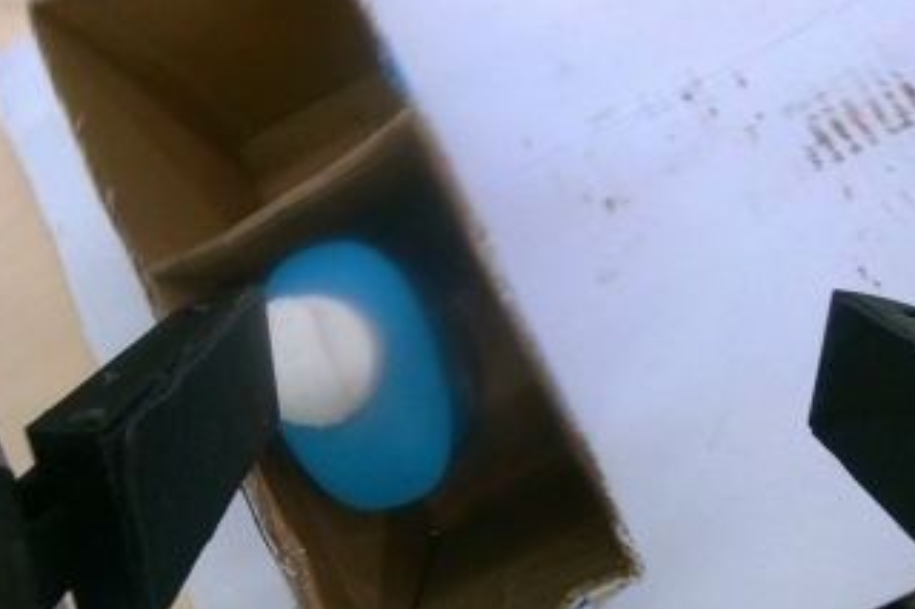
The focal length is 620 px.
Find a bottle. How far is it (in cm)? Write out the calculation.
Position in the image: (404, 407)
Edge pixels: (348, 240), (376, 510)
Size in the image = √((376 - 348)² + (510 - 240)²) = 271 px
Physical size ≈ 8.2 cm
Depth = focal length × physical size / size in the image = 620 × 8.2 / 271 = 18.8 cm
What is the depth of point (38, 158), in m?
0.370
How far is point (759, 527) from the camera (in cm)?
33.2
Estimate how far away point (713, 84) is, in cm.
35.1
